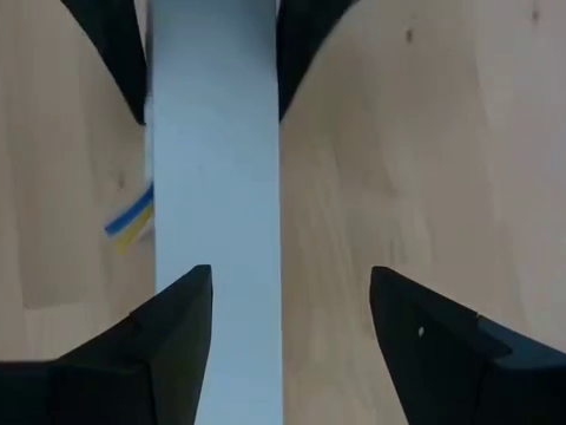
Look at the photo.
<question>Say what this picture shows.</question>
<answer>It shows a close, slightly blurry view of a long, pale, flat-looking object on light wood, with black gripper fingers at the bottom and dark pointed shapes at the top.</answer>
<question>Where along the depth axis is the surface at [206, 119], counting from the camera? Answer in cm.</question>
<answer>About 11.2 cm</answer>
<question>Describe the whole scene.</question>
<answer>A long, pale bluish-white object runs from the top to the bottom of the view over a light wooden surface. Small blue and yellow pieces stick out from beside its left edge. Two black gripper fingers reach in from the bottom corners, and two dark tapered shapes flank the object at the top.</answer>
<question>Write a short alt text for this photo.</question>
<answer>A long pale strip-like object lies on a wooden surface between black gripper parts.</answer>
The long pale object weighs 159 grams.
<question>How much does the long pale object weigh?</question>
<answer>It weighs 159 grams.</answer>
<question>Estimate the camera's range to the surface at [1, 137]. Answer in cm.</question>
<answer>About 19.7 cm</answer>
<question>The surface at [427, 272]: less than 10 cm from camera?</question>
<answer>No</answer>
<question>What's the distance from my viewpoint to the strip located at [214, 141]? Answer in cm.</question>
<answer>About 11.2 cm</answer>
